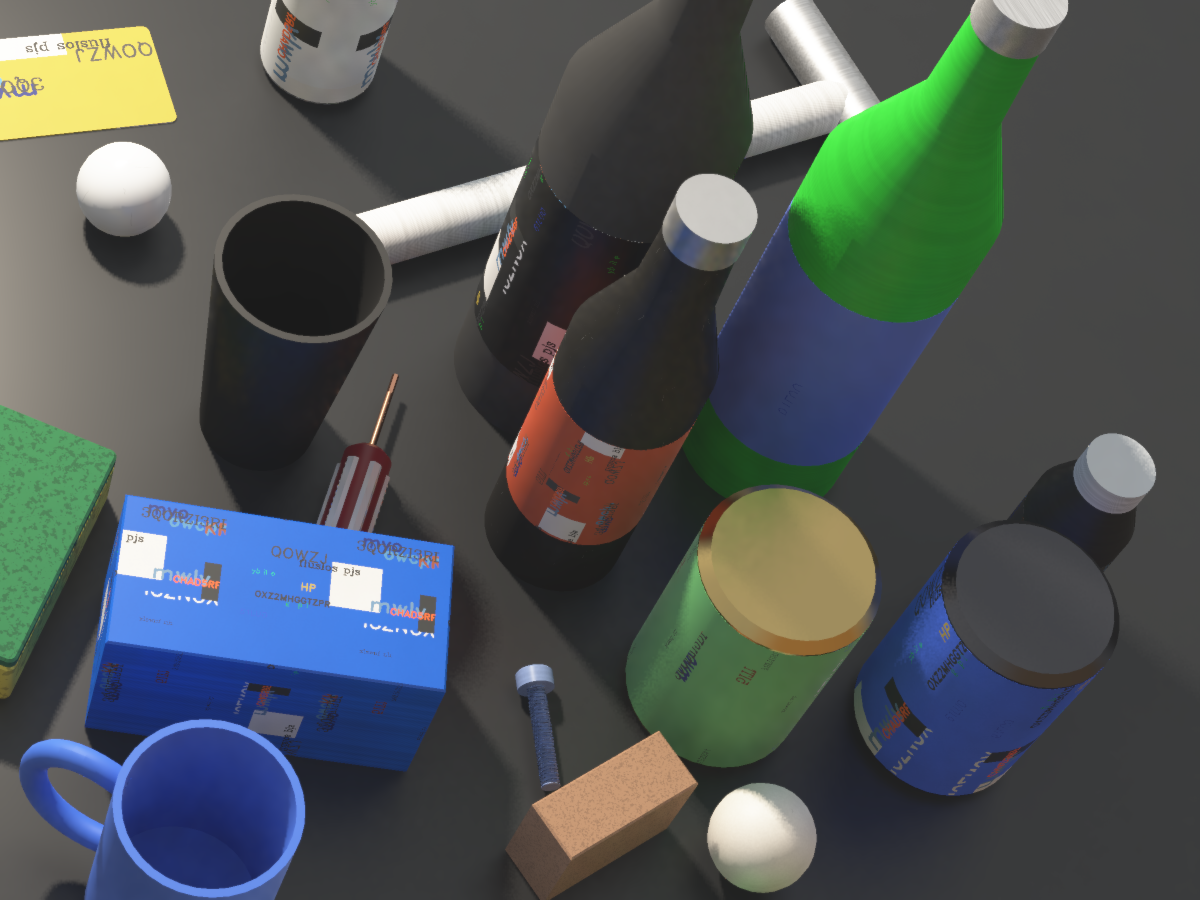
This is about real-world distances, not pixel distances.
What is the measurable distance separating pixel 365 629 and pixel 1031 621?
0.841ft

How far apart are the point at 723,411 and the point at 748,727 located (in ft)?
0.475

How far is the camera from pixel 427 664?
3.323ft

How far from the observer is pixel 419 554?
3.400 feet

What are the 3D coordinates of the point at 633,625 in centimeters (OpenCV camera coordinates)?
(1.4, 7.3, 113.1)

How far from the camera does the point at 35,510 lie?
1.047m

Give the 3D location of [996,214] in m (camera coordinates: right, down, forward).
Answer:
(0.151, -0.090, 1.034)

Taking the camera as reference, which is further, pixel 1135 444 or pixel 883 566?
pixel 883 566

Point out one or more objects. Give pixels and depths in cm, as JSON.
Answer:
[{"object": "box", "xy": [272, 632], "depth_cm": 100.3}, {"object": "mug", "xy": [179, 813], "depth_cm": 101.7}]

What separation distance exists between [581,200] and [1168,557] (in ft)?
1.163

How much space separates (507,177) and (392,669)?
0.931 ft

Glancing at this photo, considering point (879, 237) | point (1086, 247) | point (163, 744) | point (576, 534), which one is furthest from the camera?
point (1086, 247)

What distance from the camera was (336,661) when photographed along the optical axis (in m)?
1.003

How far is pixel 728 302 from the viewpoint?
4.043 feet

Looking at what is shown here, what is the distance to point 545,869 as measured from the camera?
1.040 meters

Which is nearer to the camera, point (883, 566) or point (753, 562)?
point (753, 562)

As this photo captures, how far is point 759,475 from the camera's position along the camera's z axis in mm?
1156

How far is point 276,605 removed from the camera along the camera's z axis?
1.009 meters
